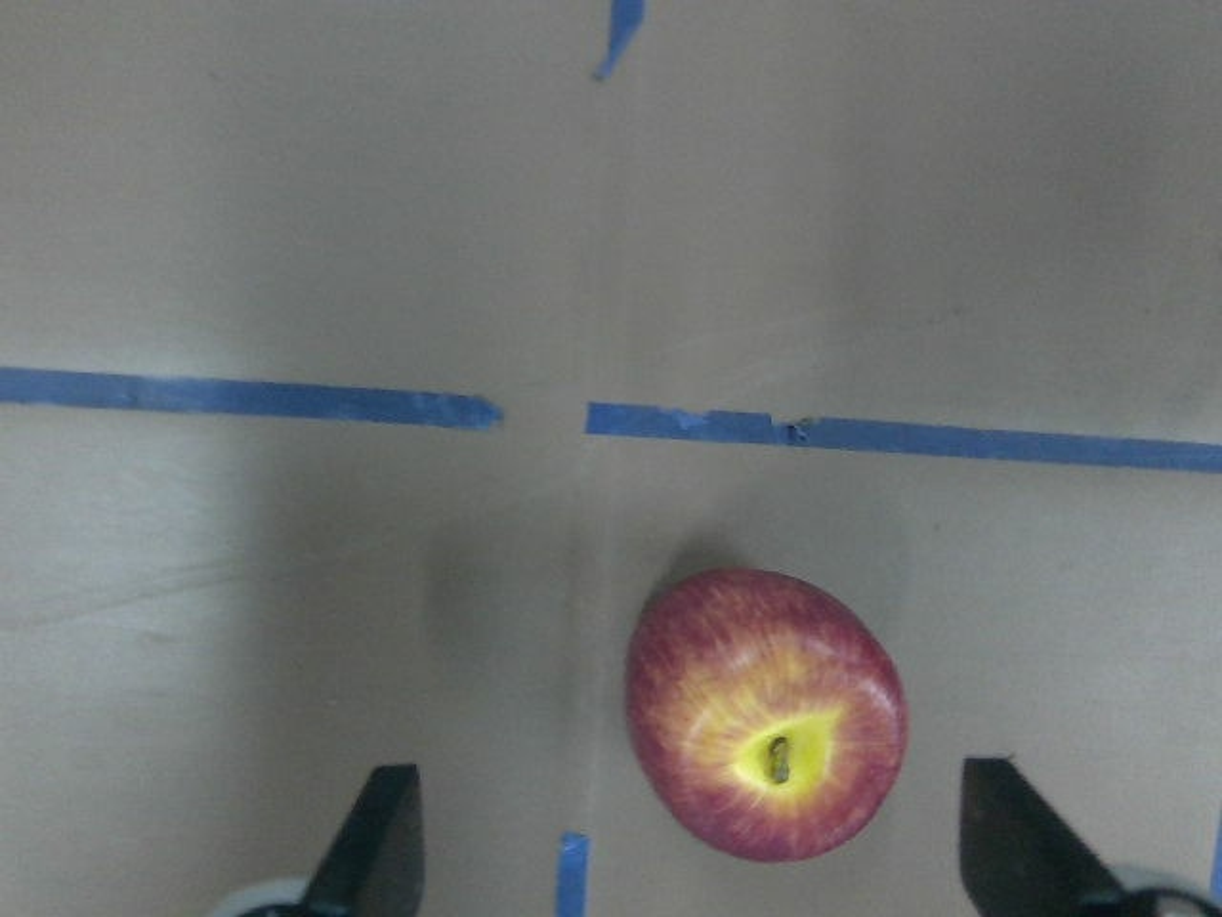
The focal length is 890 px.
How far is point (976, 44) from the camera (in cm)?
27.6
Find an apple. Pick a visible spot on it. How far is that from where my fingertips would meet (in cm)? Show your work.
Where the fingertips would meet: pixel (684, 779), depth ≈ 16.0 cm
Apple: pixel (766, 698), depth ≈ 22.6 cm
Forward = object depth - fingertip depth = 22.6 - 16.0 = 6.6 cm
Right of the fingertips ≈ 2.6 cm
Down from the fingertips ≈ 0.3 cm
Total distance = √(forward² + right² + down²) = √(6.6² + 2.6² + 0.3²) = 7.1 cm
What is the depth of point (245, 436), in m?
0.261
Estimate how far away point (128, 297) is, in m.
0.252
